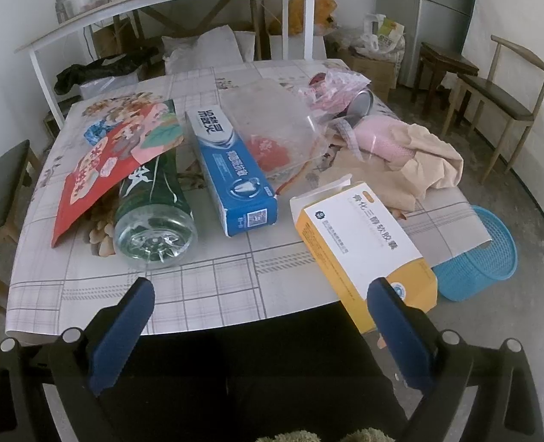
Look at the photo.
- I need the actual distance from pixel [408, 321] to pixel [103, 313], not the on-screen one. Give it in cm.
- 10.4 cm
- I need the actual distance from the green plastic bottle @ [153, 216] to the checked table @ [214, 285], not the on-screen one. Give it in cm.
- 8.0 cm
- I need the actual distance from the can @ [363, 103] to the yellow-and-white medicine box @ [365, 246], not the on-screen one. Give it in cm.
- 25.8 cm
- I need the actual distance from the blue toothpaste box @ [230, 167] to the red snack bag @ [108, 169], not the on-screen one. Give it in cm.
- 12.8 cm
